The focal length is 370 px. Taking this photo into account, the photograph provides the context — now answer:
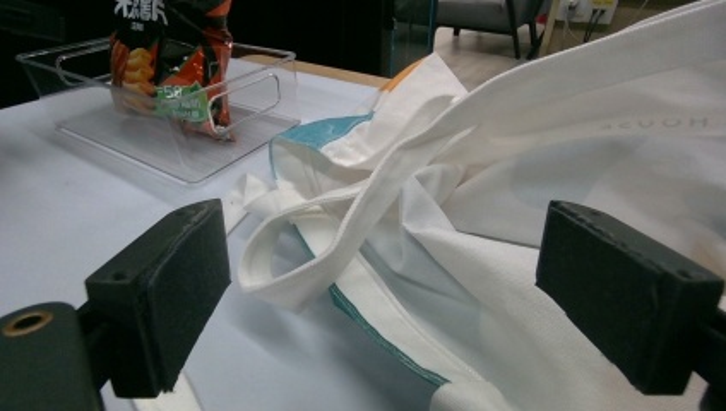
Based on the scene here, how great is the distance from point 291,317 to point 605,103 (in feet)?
0.72

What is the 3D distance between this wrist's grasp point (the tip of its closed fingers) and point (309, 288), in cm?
9.2

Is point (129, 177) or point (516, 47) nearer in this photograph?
point (129, 177)

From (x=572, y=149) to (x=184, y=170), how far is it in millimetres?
304

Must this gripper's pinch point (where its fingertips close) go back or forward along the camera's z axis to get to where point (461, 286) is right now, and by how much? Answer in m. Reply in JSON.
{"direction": "forward", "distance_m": 0.072}

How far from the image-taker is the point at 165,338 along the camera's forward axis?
0.07 m

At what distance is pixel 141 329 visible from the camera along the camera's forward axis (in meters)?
0.06

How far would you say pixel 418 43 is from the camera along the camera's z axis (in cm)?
191.8

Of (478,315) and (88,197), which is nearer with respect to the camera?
(478,315)

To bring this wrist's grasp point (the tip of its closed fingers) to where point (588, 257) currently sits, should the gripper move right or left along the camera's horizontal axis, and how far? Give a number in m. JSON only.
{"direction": "right", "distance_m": 0.041}

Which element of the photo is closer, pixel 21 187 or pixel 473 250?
pixel 473 250

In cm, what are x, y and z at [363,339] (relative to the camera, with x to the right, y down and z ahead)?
(0.1, 7.3, 20.1)

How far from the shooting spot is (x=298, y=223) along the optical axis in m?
0.23

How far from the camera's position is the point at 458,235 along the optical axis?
17.5cm

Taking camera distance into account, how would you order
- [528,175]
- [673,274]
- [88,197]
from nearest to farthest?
[673,274]
[528,175]
[88,197]

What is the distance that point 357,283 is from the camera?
7.75 inches

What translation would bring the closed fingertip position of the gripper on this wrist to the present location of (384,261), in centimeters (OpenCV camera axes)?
(0.4, 2.5, 9.7)

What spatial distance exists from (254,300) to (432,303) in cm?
10.7

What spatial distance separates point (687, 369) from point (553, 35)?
1545mm

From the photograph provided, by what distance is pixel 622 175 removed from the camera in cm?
21.6

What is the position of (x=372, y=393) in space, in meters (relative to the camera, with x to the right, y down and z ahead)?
(0.005, 0.090, 0.178)

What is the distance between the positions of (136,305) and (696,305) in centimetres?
9.4

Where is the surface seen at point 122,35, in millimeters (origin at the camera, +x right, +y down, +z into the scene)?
(-229, -163, 353)

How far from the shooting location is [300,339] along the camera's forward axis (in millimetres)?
203

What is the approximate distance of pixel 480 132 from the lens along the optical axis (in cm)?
23.3

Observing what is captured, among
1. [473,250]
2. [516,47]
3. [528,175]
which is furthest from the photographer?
[516,47]
